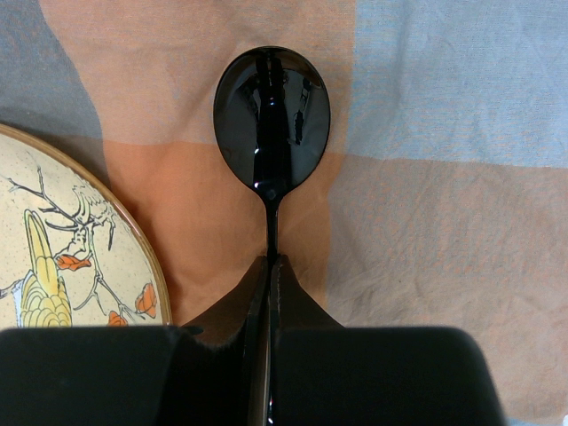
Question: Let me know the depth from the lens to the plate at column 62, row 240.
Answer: Roughly 6.8 in from the viewpoint.

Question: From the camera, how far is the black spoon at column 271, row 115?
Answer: Depth: 4.2 in.

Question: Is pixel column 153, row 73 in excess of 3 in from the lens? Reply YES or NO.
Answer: YES

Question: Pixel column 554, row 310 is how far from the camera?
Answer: 4.9 in or so.

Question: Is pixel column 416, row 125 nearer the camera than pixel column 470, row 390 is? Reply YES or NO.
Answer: NO

